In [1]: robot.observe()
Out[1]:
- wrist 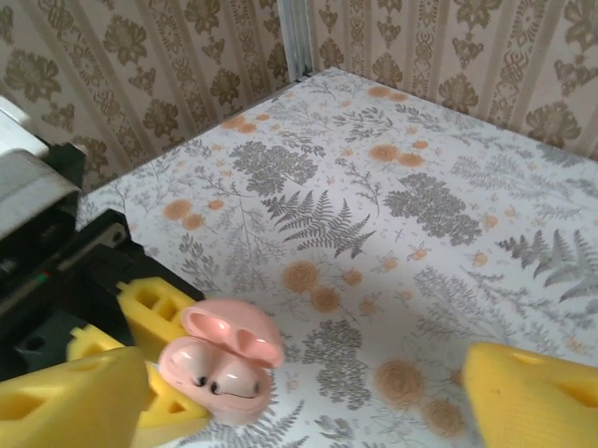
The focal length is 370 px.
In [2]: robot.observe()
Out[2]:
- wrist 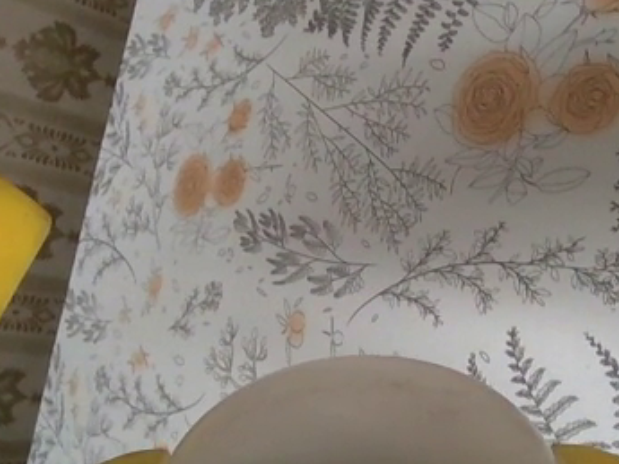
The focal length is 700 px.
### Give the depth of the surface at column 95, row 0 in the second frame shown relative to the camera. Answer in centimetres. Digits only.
61.7

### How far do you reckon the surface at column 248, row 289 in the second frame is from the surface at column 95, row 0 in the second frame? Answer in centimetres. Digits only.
37.1

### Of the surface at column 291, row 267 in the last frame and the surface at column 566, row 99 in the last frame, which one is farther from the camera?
surface at column 291, row 267 in the last frame

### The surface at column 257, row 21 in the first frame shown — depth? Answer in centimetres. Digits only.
69.7

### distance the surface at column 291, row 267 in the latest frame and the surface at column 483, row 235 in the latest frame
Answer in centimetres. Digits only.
11.2

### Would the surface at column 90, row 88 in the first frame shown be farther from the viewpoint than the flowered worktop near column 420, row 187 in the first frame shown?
Yes.

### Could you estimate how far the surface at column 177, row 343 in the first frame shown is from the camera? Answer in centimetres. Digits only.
15.3

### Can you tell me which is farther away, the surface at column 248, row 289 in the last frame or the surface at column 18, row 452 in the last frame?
surface at column 18, row 452 in the last frame

